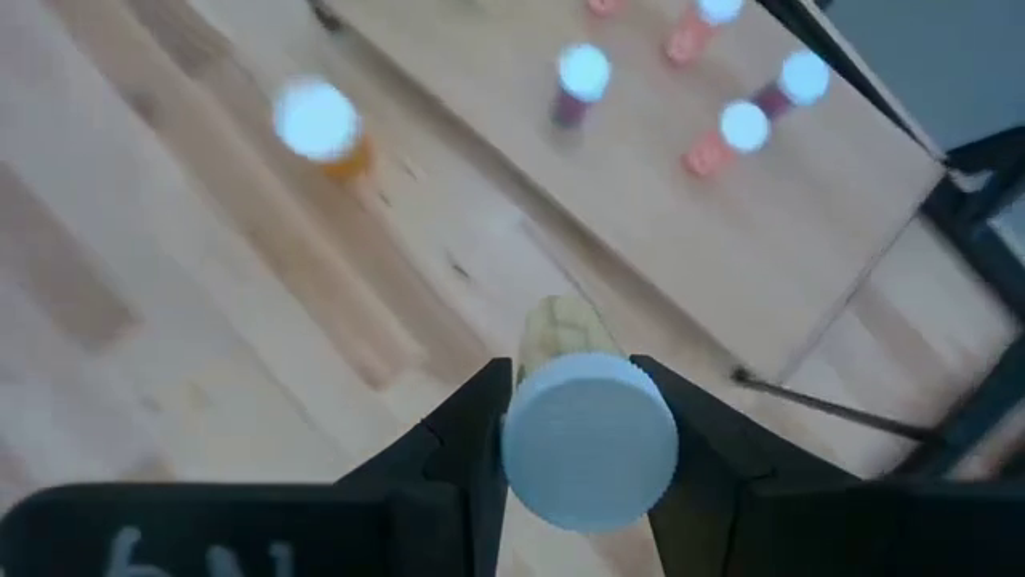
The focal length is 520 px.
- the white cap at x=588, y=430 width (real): 2.7 cm
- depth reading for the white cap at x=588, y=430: 7.8 cm
